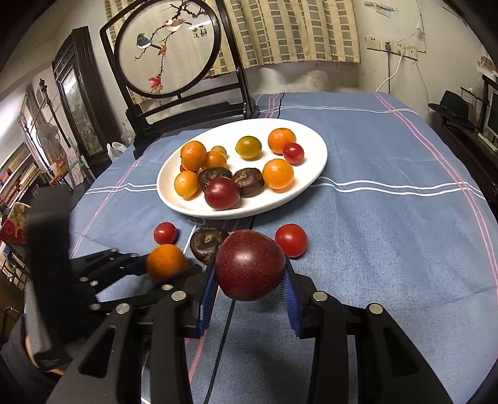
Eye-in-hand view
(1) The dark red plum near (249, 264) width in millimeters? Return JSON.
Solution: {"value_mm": 39}
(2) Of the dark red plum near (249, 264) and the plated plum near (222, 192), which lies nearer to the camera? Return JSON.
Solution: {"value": "dark red plum"}
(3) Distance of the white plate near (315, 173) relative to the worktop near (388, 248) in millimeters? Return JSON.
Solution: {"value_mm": 118}
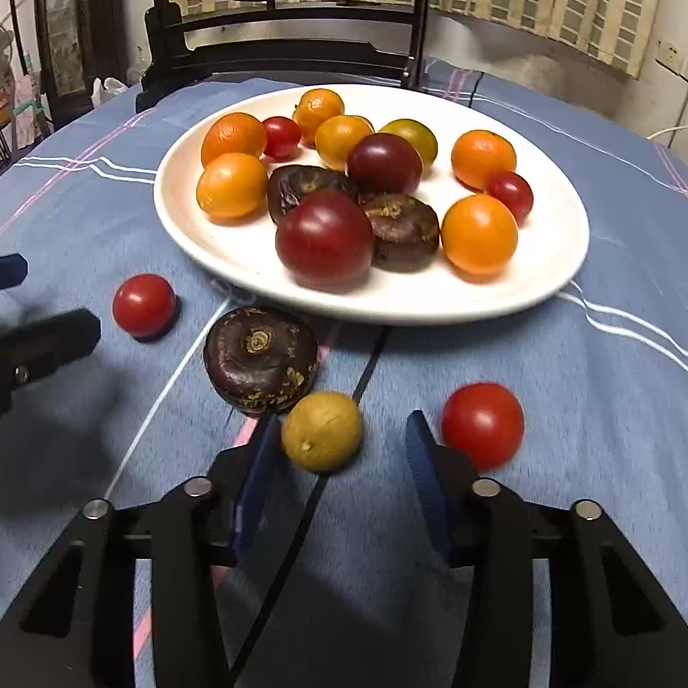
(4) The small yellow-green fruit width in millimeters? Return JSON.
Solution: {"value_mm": 25}
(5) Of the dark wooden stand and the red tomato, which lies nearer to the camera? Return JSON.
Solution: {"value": "red tomato"}
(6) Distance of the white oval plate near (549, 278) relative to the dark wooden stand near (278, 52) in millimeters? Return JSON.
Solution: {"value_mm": 395}
